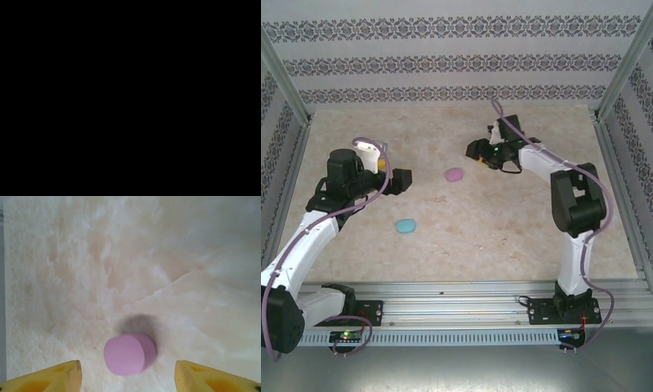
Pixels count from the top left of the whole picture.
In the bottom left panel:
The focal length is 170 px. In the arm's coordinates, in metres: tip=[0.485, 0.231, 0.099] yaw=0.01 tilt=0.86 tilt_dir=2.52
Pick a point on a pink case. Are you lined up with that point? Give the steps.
Pink case: at (129, 352)
Where the gripper would land if lowered straight down: (191, 343)
Error right in the picture ≈ -0.051 m
Error up in the picture ≈ -0.011 m
Picture right, in the arm's axes = (cos(yaw), sin(yaw)) = (cos(0.01), sin(0.01)) = (1.000, 0.010)
Picture up, in the arm's axes = (-sin(yaw), cos(yaw)) = (-0.010, 1.000)
Move = error right × picture right + error up × picture up = -0.051 × (1.000, 0.010) + (-0.011) × (-0.010, 1.000) = (-0.051, -0.012) m
Target = tip + move = (0.485, 0.231) + (-0.051, -0.012) = (0.434, 0.219) m
Length of the move = √((-0.051)² + (-0.012)²) = 0.052 m
Lined up (within 0.02 m)? 0.052 ≥ 0.02, so no
